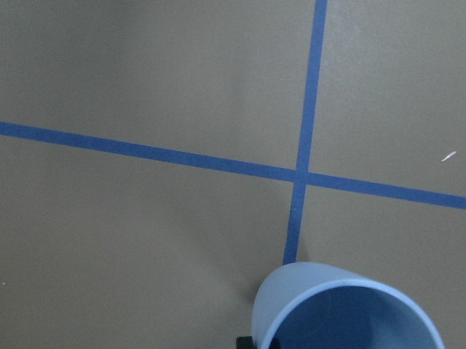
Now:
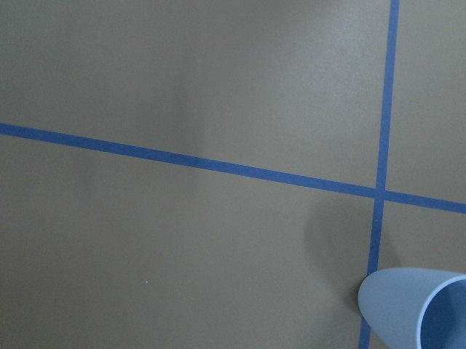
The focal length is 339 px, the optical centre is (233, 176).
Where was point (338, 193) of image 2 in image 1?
[247, 175]
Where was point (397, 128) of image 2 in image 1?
[325, 96]
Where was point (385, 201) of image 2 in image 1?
[307, 186]
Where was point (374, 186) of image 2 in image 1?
[294, 167]
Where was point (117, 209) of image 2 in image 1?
out of view
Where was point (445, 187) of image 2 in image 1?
[385, 169]
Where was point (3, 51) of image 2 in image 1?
out of view
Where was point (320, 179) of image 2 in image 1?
[225, 160]
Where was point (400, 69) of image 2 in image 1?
[331, 24]
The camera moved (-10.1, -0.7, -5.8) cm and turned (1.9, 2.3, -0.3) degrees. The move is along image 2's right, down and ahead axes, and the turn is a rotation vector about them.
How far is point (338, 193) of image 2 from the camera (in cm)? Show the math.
Same point in image 1: (247, 175)
Lens distortion: small
With the camera's turn undone = (247, 175) rotated by (-1.9, -2.3, 0.3) degrees = (233, 186)
Shift in x = 233 - 338 = -105 px
Pixels from centre = 233 - 233 = 0 px
Depth = (focal length * move right - pixels from centre * move ahead) / shift = (339 * (-10.1) - 0 * (-5.8)) / (-105) = (-3423.9 - 0) / (-105) = -3423.9 / (-105) = 32.6 cm
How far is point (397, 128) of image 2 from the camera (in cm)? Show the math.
Same point in image 1: (325, 96)
Lens distortion: small
With the camera's turn undone = (325, 96) rotated by (-1.9, -2.3, 0.3) degrees = (310, 109)
Shift in x = 310 - 397 = -87 px
Pixels from centre = 310 - 233 = 77 px
Depth = (focal length * move right - pixels from centre * move ahead) / shift = (339 * (-10.1) - 77 * (-5.8)) / (-87) = (-3423.9 - (-446.6)) / (-87) = -2977.3 / (-87) = 34.2 cm
